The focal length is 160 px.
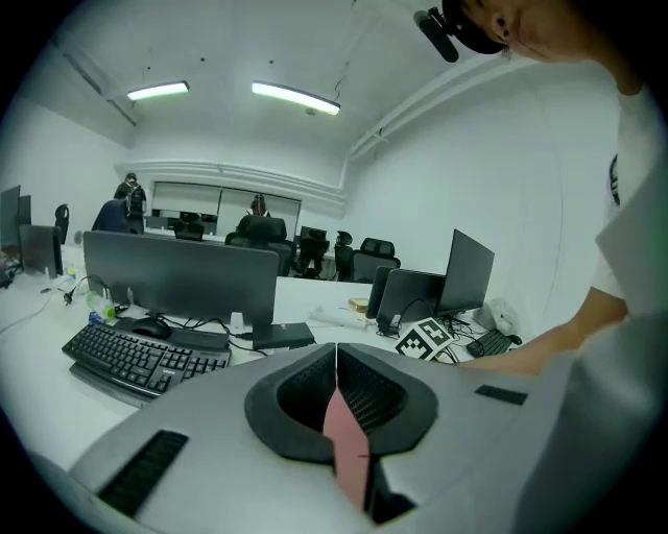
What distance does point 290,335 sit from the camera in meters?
0.442

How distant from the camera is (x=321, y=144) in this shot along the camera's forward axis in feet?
9.429

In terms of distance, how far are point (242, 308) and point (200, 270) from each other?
165 millimetres

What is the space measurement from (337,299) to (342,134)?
3.400 meters

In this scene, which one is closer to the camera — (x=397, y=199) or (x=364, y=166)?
(x=397, y=199)

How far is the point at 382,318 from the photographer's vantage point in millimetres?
622

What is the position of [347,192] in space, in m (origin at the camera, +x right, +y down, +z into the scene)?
(0.265, -1.672, 3.350)

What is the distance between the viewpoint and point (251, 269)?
417mm

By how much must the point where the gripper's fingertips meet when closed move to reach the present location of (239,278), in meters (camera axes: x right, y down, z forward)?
(-0.282, -0.017, 0.300)

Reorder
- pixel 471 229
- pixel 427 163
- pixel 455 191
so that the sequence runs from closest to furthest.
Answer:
pixel 471 229 < pixel 455 191 < pixel 427 163

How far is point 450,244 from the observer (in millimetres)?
1297

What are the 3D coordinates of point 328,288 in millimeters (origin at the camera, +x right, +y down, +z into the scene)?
(-46, 146, 1027)

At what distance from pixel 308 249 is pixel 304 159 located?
196.2 centimetres

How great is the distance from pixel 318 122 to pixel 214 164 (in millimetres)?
2033

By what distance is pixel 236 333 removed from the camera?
40.8 centimetres

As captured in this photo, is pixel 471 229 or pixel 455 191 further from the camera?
pixel 455 191

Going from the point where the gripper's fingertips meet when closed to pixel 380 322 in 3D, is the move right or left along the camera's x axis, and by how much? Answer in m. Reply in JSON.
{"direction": "right", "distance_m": 0.170}

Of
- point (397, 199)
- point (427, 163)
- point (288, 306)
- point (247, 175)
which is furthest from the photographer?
point (247, 175)

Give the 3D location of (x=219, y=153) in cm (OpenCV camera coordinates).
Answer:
(-226.4, -221.3, 227.9)

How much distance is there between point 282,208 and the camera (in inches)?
127.73

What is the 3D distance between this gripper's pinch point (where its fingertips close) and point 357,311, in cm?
64.2

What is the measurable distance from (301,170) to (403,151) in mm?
1988

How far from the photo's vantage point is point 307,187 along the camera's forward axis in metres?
2.851

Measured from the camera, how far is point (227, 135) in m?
2.207

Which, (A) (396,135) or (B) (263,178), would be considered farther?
(B) (263,178)

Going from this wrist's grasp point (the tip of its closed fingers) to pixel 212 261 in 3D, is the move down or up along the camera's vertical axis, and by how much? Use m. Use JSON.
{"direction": "up", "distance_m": 0.068}

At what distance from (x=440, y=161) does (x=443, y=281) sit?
5.121ft
